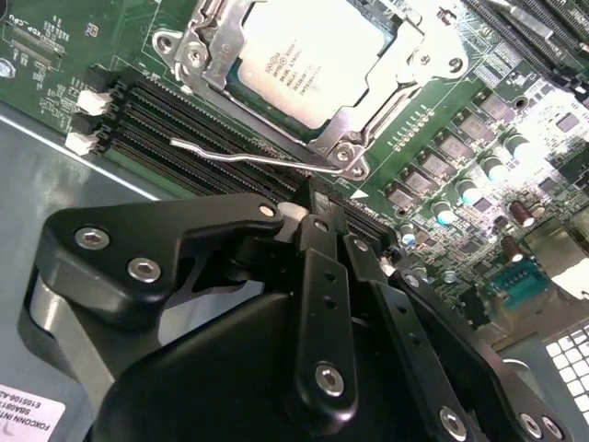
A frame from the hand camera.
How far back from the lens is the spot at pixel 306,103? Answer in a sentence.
I'd say 0.142 metres.
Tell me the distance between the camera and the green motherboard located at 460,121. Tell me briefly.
0.146 metres from the camera.
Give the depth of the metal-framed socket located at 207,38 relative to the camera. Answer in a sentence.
It's 0.133 metres away.
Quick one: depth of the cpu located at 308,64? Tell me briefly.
Approximately 0.133 metres.
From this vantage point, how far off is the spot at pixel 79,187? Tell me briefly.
Estimated at 0.169 metres.
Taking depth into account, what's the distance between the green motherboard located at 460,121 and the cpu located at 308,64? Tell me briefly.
0.065 metres
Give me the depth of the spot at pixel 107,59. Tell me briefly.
Roughly 0.145 metres.
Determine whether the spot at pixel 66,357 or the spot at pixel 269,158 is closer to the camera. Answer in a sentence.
The spot at pixel 66,357 is nearer.
